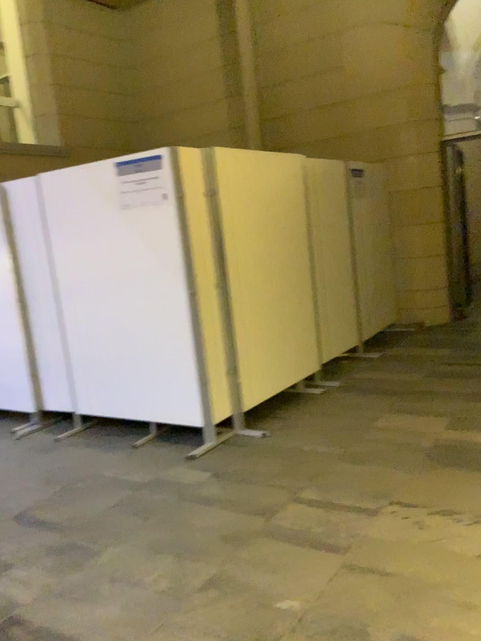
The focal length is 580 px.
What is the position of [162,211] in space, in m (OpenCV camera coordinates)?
(-0.49, -0.68, 3.62)

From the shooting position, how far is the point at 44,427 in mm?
4533

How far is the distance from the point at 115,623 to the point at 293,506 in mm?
1044

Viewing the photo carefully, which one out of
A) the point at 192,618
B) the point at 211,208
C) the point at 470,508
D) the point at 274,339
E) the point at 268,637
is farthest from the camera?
the point at 274,339

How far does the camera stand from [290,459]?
136 inches

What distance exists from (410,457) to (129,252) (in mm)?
2144

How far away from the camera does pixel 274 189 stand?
4.50 metres

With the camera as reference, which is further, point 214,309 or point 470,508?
point 214,309

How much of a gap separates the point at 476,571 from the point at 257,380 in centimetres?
231

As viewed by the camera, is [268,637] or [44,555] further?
[44,555]

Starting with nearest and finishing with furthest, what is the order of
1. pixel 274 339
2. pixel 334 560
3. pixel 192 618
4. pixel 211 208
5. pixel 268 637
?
1. pixel 268 637
2. pixel 192 618
3. pixel 334 560
4. pixel 211 208
5. pixel 274 339

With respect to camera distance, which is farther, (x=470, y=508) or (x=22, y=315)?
(x=22, y=315)

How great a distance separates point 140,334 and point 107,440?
0.82 m

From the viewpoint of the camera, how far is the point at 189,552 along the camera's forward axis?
256 cm

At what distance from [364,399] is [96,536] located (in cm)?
234

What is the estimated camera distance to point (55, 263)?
4.22m

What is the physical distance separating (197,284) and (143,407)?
3.10 feet

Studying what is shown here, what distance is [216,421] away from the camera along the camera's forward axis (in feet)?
13.0

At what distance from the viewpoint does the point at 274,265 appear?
4506 mm

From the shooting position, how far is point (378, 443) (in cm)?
354

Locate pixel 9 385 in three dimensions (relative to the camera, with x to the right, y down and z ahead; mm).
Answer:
(-1866, 528, 4725)

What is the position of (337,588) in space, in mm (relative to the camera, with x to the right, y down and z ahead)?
(362, 1005, 2194)

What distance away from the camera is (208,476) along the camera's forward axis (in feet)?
11.0
